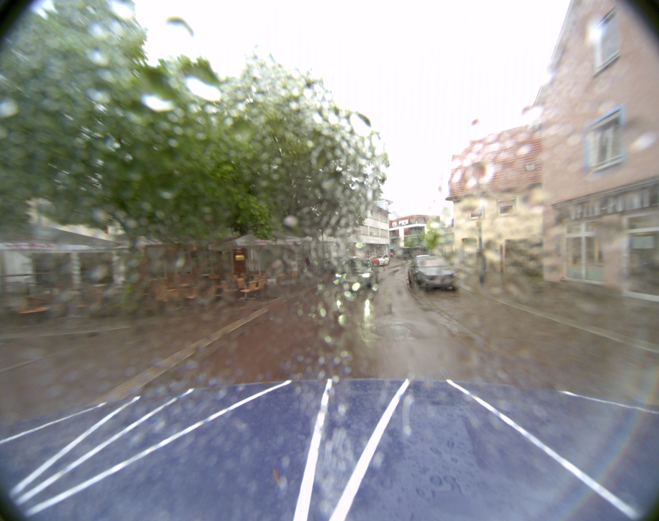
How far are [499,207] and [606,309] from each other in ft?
41.3

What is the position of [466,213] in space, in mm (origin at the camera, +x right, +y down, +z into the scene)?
(10701, -3876, 18275)

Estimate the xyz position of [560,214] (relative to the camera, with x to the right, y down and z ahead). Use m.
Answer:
(8.01, -1.69, 8.06)

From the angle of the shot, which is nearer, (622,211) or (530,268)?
(622,211)

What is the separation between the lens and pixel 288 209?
1456 cm

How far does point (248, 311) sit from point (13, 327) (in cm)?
632

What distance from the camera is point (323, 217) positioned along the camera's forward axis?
18143 mm

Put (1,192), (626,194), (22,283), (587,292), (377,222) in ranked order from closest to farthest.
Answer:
1. (1,192)
2. (626,194)
3. (587,292)
4. (22,283)
5. (377,222)

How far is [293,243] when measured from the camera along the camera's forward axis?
40.0 ft

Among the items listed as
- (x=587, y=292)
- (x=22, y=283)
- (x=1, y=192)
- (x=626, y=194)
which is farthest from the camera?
(x=22, y=283)

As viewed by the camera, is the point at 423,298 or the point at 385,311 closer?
the point at 385,311

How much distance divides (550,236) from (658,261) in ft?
11.0

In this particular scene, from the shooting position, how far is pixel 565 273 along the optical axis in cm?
822

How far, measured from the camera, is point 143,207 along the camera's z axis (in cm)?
573

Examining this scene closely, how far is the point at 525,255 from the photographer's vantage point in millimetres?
12372

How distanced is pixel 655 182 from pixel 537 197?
12.3 m

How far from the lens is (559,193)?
8.34m

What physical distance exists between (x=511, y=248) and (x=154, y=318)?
1642 centimetres

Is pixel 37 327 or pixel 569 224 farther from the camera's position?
pixel 569 224

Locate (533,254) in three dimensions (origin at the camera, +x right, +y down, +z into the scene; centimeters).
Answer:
(1063, -45, 1216)

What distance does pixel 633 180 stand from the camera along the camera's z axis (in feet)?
19.7

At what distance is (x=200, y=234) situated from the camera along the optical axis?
7.65m

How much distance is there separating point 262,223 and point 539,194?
18416 millimetres
